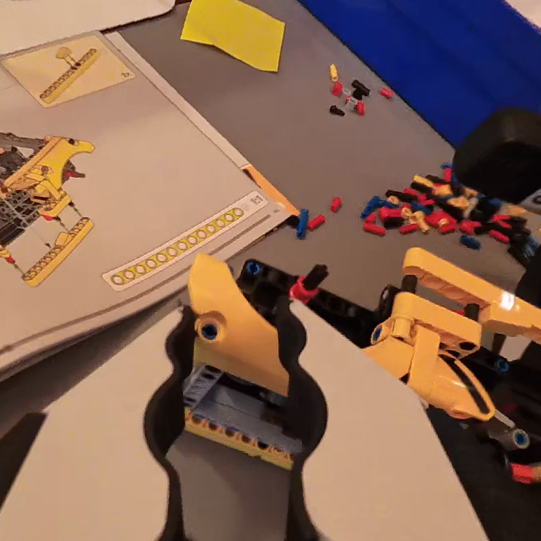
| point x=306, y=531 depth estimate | 6.8 cm |
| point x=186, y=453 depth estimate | 23.4 cm |
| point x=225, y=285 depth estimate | 14.2 cm |
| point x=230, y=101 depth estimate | 40.3 cm |
